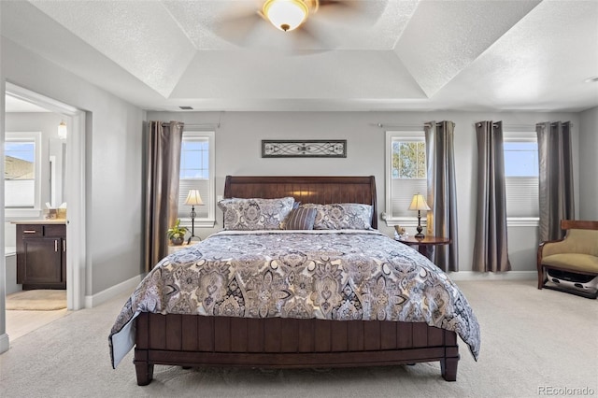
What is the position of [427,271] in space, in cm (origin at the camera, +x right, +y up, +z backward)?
(84, -47, -210)

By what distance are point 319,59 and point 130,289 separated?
12.5 ft

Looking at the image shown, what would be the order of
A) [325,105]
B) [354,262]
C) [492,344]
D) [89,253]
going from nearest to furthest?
[354,262]
[492,344]
[89,253]
[325,105]

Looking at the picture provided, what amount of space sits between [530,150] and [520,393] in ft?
13.1

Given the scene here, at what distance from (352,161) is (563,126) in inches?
120

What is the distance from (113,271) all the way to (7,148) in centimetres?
280

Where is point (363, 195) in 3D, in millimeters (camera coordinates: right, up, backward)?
(919, 46, -4543)

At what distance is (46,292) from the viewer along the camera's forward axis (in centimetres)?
409

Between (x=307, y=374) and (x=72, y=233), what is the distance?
3.00 meters

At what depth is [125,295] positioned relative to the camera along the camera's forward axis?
4.01m

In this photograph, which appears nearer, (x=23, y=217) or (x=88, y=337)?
(x=88, y=337)

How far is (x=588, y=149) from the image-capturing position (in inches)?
179

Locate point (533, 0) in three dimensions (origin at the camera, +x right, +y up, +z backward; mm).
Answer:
(1604, 1361, -2199)

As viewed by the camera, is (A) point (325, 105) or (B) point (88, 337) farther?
(A) point (325, 105)

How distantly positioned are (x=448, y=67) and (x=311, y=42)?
1.43m

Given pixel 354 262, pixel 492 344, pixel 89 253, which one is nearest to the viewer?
pixel 354 262

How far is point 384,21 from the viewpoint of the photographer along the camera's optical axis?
3.03m

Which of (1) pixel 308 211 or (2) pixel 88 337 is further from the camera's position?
(1) pixel 308 211

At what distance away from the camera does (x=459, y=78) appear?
11.2ft

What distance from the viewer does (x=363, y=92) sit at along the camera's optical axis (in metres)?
3.97

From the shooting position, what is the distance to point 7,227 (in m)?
4.65

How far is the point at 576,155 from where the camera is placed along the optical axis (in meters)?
4.69

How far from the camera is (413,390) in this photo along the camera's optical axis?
2033 millimetres
